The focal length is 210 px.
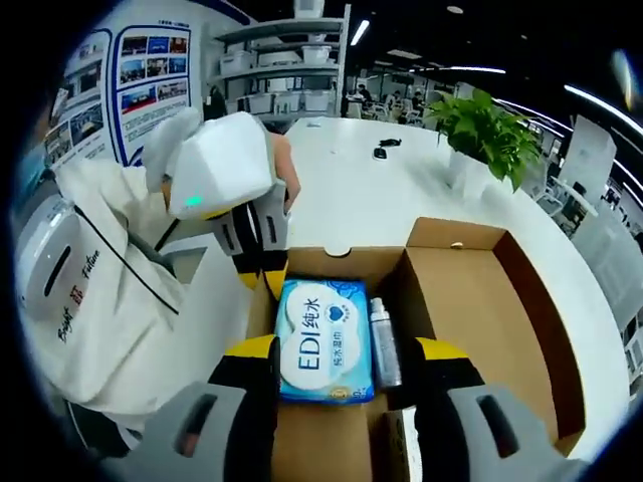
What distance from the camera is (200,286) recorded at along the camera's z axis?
0.904 ft

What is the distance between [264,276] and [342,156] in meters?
0.611

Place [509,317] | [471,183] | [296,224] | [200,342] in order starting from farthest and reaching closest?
[471,183] → [296,224] → [200,342] → [509,317]

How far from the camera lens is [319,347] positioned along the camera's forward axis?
0.558 feet

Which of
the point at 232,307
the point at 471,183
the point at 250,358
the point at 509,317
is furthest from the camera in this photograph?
the point at 471,183

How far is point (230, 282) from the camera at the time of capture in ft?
0.946

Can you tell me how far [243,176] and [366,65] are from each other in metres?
5.510

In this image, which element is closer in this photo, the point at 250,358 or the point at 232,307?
the point at 250,358

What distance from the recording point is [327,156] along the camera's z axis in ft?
2.286

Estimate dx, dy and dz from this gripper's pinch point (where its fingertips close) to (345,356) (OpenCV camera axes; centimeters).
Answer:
(-0.5, 4.2, 3.8)

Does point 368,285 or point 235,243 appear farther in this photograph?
point 368,285

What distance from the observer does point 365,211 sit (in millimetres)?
444

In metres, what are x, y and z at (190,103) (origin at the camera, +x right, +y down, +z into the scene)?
(-1.491, -1.421, 1.371)

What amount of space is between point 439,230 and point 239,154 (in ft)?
0.692

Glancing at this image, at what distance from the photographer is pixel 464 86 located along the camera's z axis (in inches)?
129.97

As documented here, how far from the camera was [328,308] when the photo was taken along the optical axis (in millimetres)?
201

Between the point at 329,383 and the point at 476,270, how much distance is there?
0.204m

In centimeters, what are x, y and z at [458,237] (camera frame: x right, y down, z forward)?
(14.7, -0.9, 22.9)

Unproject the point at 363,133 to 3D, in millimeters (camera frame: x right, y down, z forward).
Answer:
(133, -603, 1022)

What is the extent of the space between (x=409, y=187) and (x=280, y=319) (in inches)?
19.55

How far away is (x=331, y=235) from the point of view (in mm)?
380

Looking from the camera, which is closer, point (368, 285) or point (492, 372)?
point (492, 372)

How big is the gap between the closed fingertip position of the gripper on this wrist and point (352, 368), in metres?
0.059

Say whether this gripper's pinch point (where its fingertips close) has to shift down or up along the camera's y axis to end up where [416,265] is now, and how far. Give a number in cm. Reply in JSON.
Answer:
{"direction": "up", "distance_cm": 3.4}

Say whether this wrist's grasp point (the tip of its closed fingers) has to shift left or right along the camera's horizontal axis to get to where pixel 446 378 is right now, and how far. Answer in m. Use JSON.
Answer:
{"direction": "right", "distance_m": 0.032}

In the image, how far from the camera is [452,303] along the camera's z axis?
0.582 feet

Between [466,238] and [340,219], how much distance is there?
0.813 ft
